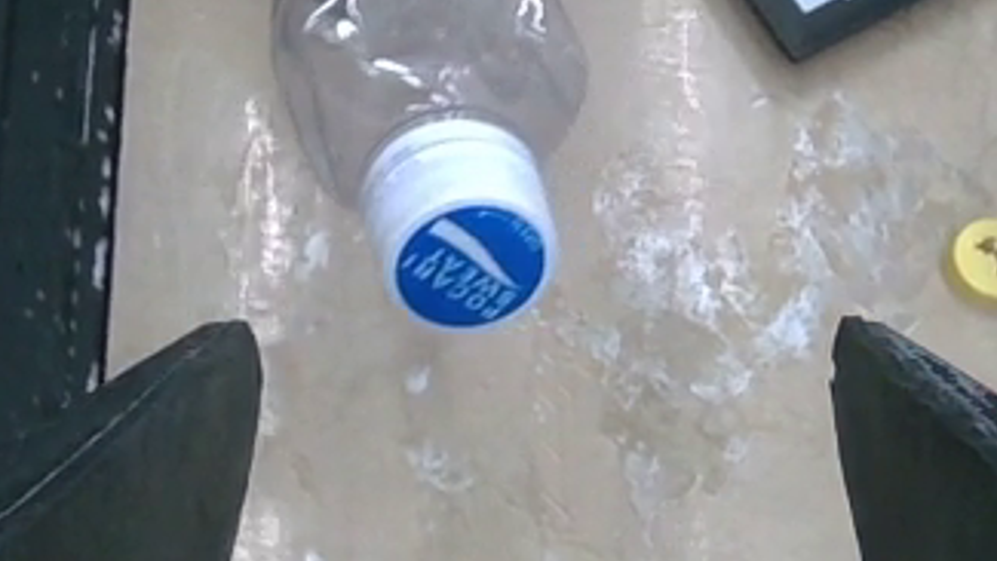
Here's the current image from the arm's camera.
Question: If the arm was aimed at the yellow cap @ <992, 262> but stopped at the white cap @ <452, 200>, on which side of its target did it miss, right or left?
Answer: left

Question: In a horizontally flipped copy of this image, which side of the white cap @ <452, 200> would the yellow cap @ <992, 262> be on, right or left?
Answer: left

